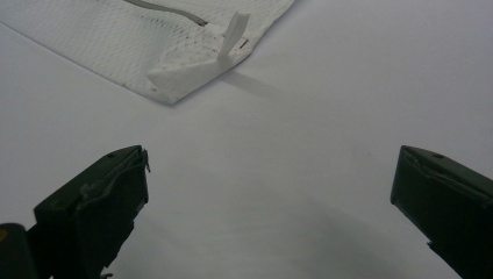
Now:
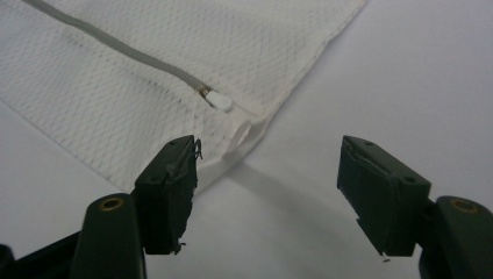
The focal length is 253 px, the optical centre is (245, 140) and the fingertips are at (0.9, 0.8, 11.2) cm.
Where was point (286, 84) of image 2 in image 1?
[270, 16]
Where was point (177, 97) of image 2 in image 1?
[180, 28]
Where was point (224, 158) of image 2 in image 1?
[219, 61]
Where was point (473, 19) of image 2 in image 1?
out of view
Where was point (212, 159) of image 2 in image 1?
[207, 61]
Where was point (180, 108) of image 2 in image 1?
[182, 35]
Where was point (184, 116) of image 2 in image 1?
[185, 41]
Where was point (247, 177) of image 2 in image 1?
[240, 81]
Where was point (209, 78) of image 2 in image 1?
[207, 15]
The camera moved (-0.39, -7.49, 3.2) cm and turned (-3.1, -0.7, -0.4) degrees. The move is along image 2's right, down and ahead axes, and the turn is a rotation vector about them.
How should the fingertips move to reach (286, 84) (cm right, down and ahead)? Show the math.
Same point in image 1: (270, 16)
Lens distortion: small
Without the rotation = (270, 16) rotated by (3.1, 0.7, 0.4) degrees = (275, -1)
Shift in y = -1 − 84 = -85 px
Pixels from centre = -1 − 140 = -141 px
Depth = (focal length × move down − pixels from centre × move ahead) ÷ shift = (253 × (-7.49) − (-141) × 3.2) ÷ (-85) = (-1894.97 − (-451.2)) ÷ (-85) = -1443.77 ÷ (-85) = 17.0 cm
Right of the camera = (x − centre x) × depth ÷ focal length = (286 − 245) × 17.0 ÷ 253 = 2.8 cm
Down from the camera = (y − centre y) × depth ÷ focal length = (84 − 140) × 17.0 ÷ 253 = -3.8 cm
From the fingertips = (right, down, depth) − fingertips = (2.8, -3.8, 17.0) − (0.9, 0.8, 11.2) = (1.9, -4.6, 5.8) cm
If I closed now, would that point be between the fingertips? no
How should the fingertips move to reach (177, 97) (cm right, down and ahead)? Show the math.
Same point in image 1: (180, 28)
Lens distortion: small
Without the rotation = (180, 28) rotated by (3.1, 0.7, 0.4) degrees = (182, 11)
Shift in y = 11 − 97 = -86 px
Pixels from centre = 11 − 140 = -129 px
Depth = (focal length × move down − pixels from centre × move ahead) ÷ shift = (253 × (-7.49) − (-129) × 3.2) ÷ (-86) = (-1894.97 − (-412.8)) ÷ (-86) = -1482.17 ÷ (-86) = 17.2 cm
Right of the camera = (x − centre x) × depth ÷ focal length = (177 − 245) × 17.2 ÷ 253 = -4.6 cm
Down from the camera = (y − centre y) × depth ÷ focal length = (97 − 140) × 17.2 ÷ 253 = -2.9 cm
From the fingertips = (right, down, depth) − fingertips = (-4.6, -2.9, 17.2) − (0.9, 0.8, 11.2) = (-5.5, -3.7, 6.0) cm
If I closed now, would that point be between the fingertips? no
